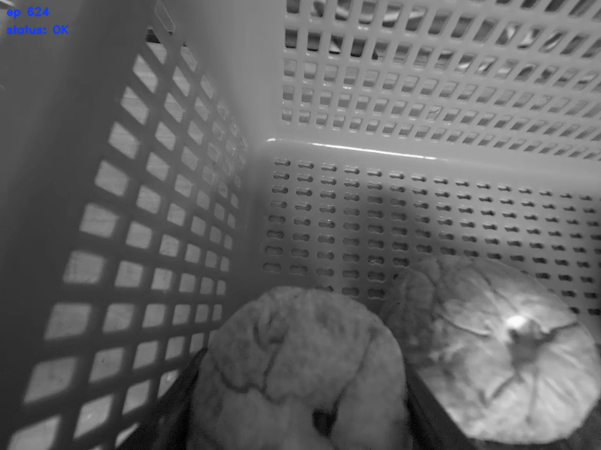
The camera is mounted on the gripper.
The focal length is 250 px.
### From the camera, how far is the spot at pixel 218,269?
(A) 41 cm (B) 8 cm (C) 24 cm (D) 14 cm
D

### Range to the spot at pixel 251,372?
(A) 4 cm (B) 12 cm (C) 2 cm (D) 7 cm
D

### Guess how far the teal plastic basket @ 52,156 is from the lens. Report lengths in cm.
6 cm

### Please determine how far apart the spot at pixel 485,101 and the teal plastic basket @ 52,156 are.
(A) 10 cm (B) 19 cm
B

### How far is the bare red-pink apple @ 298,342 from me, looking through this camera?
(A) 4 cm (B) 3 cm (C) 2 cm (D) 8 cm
D

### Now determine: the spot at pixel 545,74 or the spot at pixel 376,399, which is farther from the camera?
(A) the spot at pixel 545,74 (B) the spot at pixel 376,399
A

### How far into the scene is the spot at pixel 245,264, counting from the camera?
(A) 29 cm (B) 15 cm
B

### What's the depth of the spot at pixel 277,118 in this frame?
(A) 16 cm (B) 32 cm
A

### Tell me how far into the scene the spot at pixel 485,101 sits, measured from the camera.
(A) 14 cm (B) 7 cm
A

